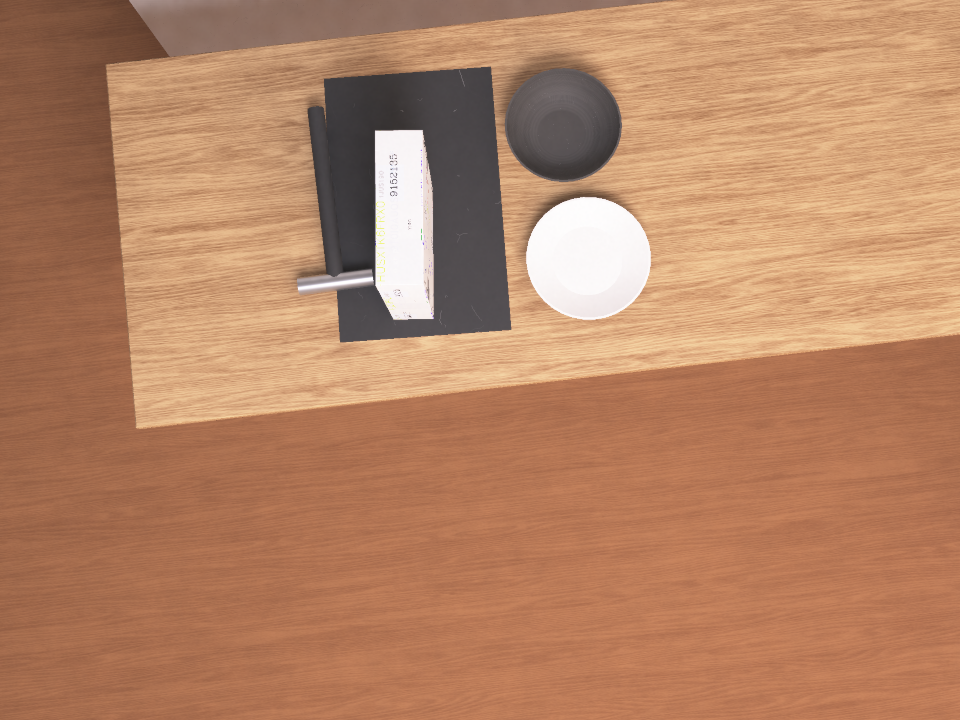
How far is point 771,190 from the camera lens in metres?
1.788

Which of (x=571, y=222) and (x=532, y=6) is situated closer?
(x=571, y=222)

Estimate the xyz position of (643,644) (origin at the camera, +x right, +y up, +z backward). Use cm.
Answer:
(34.4, -59.9, -253.2)

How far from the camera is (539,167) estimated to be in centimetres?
177.5

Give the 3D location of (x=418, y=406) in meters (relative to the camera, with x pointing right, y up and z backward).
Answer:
(-0.132, -0.100, -2.590)

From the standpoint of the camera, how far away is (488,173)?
1791 millimetres

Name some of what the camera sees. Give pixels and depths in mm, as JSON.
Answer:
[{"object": "box", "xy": [404, 224], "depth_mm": 1485}, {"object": "hammer", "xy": [328, 220], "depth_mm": 1758}]

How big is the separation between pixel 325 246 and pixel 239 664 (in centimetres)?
115.3

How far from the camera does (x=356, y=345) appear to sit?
1765 millimetres

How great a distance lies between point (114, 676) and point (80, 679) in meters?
0.072

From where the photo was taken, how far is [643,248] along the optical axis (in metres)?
1.758

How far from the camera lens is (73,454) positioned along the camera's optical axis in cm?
258.2

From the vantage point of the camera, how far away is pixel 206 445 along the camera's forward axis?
258.3 cm

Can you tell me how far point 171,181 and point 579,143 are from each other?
61.1 cm

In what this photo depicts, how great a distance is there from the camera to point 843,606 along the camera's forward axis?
253.8cm

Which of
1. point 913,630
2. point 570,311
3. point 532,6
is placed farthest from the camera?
point 913,630

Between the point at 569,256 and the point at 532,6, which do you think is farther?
the point at 532,6

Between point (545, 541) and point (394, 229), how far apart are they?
1228mm
